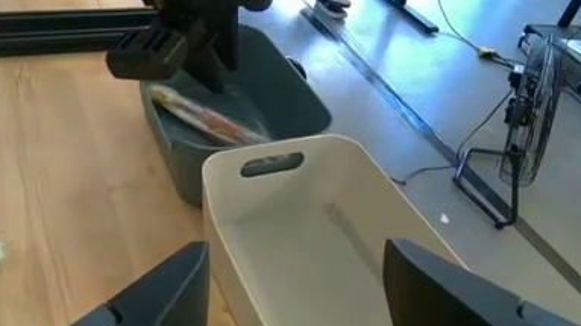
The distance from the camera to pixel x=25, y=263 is 13.7 in.
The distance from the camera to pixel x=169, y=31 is 14.1 in.
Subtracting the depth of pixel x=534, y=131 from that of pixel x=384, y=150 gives 11.9 in.
